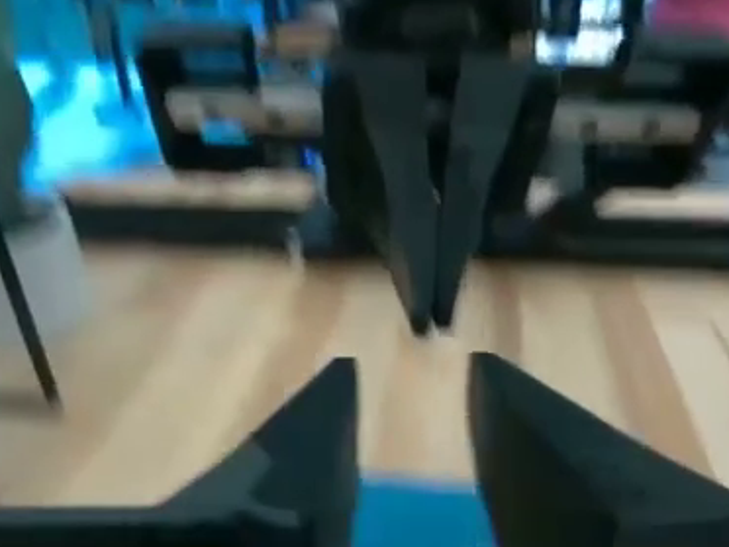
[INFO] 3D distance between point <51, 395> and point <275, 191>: 0.334 metres.
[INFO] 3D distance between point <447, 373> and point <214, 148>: 0.242 metres.
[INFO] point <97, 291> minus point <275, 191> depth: -0.145 metres.
